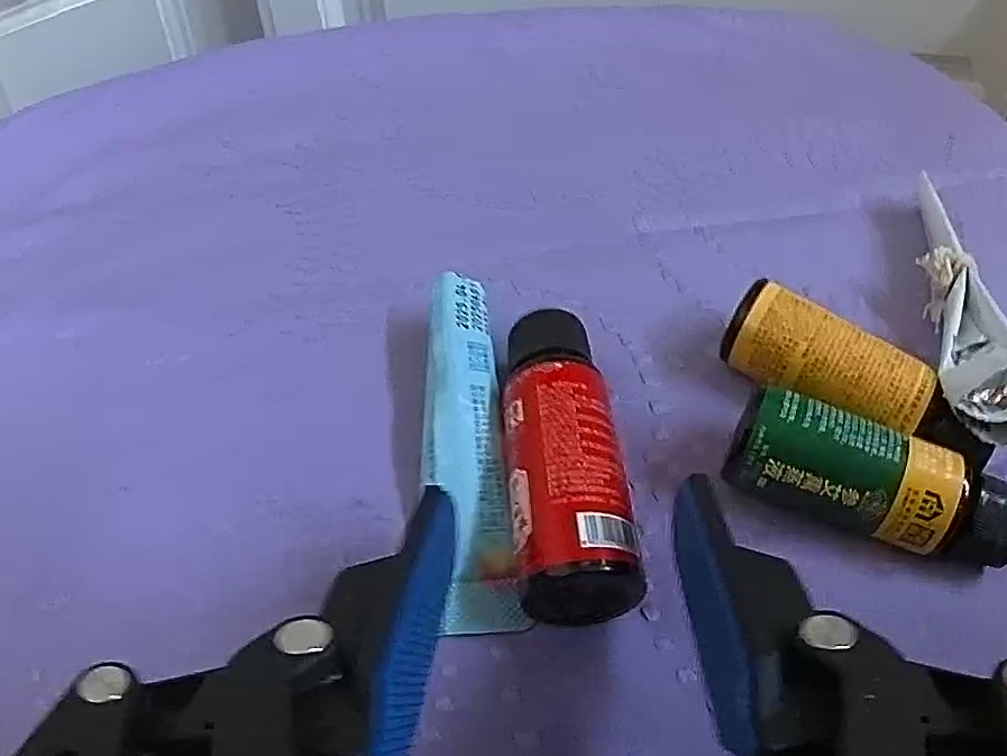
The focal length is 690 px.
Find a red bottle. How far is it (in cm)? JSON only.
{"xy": [575, 534], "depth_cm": 11.5}
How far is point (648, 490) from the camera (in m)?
0.146
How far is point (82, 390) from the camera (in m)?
0.161
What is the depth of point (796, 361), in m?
0.149
